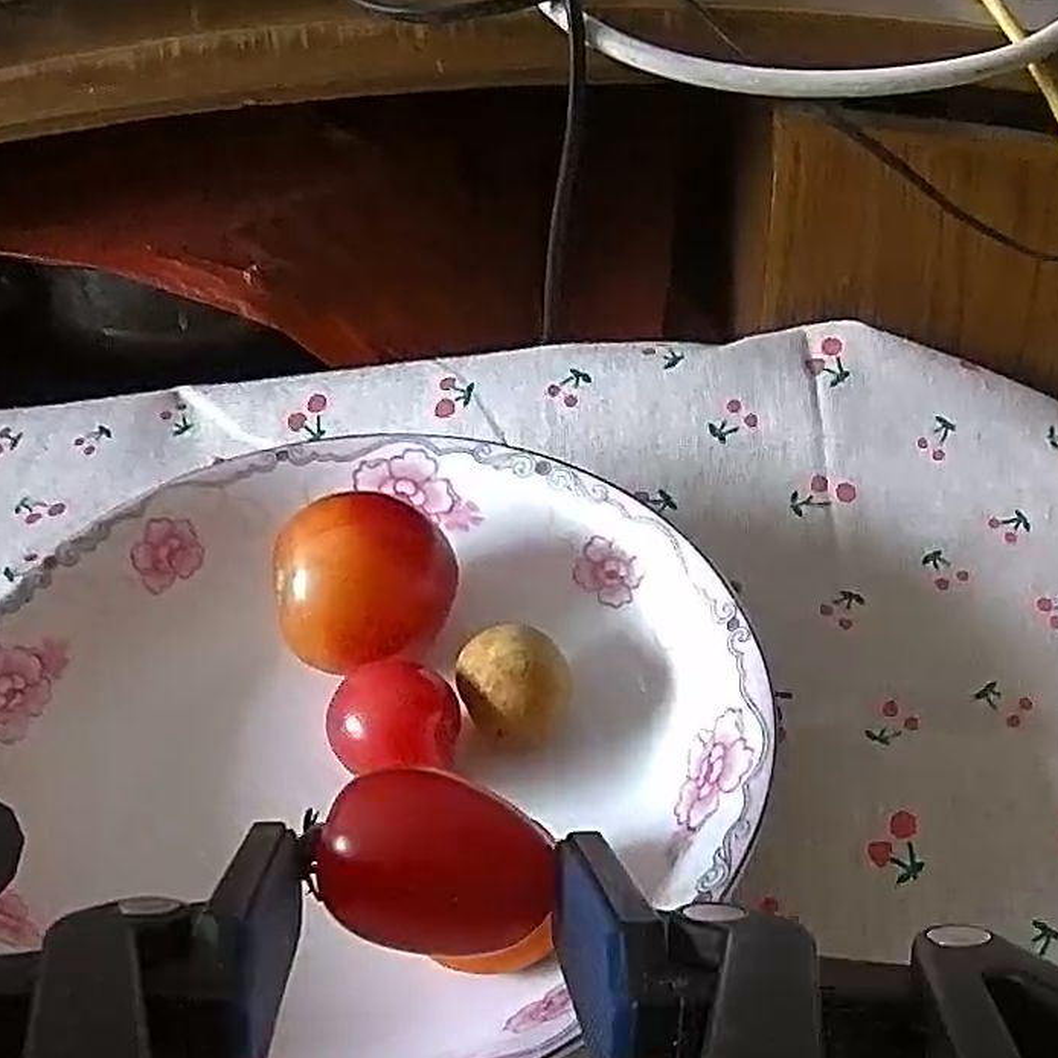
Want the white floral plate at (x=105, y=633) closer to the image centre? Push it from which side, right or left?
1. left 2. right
1. left

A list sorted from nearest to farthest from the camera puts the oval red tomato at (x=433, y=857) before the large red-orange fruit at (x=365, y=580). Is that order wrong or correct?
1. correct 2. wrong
1. correct

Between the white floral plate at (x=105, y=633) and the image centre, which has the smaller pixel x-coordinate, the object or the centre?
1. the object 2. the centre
1. the object

